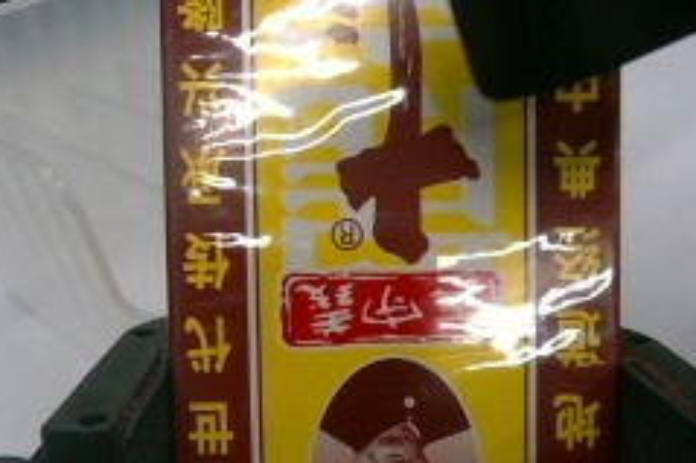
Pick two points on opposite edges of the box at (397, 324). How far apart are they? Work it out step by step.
Real span ≈ 5.3 cm
Edge pixels: (174, 327), (616, 322)
Apparent span = √((616 - 174)² + (327 - 322)²) = 442 px
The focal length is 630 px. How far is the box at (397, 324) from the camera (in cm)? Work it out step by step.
Depth = focal length · real span / apparent span = 630 · 5.3 / 442 = 7.6 cm
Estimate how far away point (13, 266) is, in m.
0.216
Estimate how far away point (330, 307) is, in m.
0.075
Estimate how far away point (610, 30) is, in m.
0.060
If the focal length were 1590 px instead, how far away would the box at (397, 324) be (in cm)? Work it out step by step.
Depth = focal length · real span / apparent span = 1590 · 5.3 / 442 = 19.1 cm
